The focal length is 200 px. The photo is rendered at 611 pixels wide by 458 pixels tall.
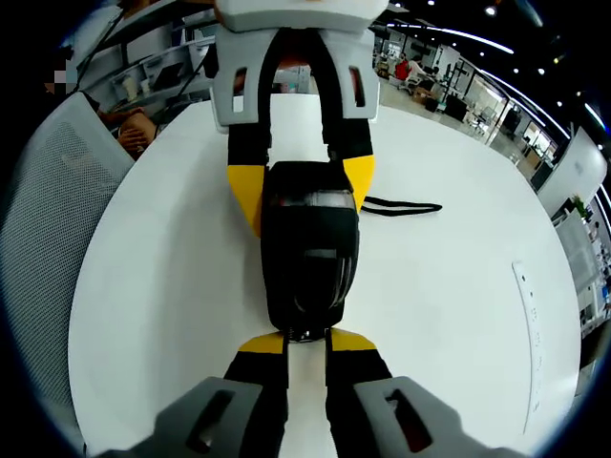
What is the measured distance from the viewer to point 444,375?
0.353ft

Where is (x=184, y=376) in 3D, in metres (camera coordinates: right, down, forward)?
(-0.087, 0.099, 0.097)

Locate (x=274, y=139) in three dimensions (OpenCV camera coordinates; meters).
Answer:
(-0.047, -0.133, 0.254)

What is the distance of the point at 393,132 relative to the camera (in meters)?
0.315

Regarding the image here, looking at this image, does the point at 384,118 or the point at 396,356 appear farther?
the point at 384,118

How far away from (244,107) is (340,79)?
0.180 feet

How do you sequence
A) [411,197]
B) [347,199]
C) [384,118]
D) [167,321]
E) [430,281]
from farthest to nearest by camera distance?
[384,118] > [411,197] > [430,281] > [167,321] > [347,199]

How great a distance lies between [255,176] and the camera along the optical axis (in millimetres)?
103

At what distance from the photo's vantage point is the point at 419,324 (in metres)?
0.134

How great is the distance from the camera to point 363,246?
17.0 centimetres

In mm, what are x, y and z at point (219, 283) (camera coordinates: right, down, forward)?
(-68, 36, 140)

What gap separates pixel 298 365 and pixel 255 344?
0.048m

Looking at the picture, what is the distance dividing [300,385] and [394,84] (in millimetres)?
5123

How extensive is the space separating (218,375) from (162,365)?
4.7cm

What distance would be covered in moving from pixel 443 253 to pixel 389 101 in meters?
3.542

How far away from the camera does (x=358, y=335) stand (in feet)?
0.299

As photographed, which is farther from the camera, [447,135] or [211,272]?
[447,135]

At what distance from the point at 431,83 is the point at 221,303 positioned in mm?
5082

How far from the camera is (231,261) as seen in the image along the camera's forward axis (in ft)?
0.497

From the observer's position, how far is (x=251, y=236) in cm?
16.6

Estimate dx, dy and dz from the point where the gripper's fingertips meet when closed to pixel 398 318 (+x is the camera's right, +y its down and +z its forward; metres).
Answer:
(0.066, 0.002, 0.011)

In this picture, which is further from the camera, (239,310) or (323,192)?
(239,310)

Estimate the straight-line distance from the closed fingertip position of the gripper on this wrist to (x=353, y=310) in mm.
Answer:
33

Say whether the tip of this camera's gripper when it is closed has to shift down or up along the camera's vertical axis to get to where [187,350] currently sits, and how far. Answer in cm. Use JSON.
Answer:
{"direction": "down", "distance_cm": 2.0}

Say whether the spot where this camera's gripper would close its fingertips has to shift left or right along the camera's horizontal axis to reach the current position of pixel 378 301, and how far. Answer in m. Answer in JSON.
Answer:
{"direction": "right", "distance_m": 0.050}

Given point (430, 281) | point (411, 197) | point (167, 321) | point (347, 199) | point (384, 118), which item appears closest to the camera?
point (347, 199)

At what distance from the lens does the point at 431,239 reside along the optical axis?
7.17 inches
